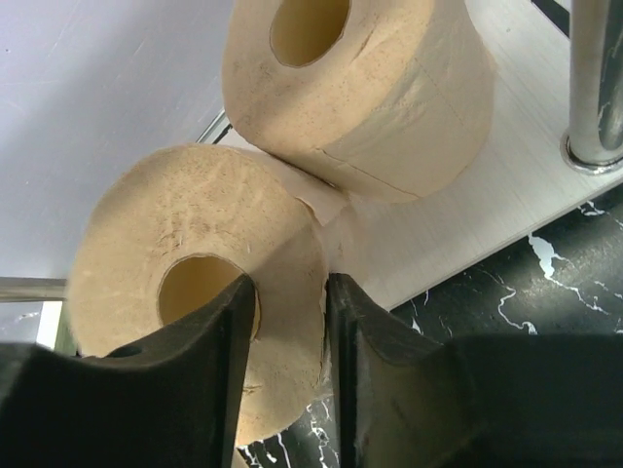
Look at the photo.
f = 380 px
What's the depth of the shiny shelf leg seen at (x=596, y=88) in this frame in millimetres? 123
Would pixel (x=563, y=102) be more than 500 millimetres from the camera in this shot? Nope
I'd like to know which is nearer the camera: pixel (x=286, y=19) or pixel (x=500, y=318). pixel (x=286, y=19)
Find the distance between pixel (x=232, y=246) and the camera. (in millimetres) 127
Is pixel (x=318, y=264) less than 82 millimetres out from the lens? Nope
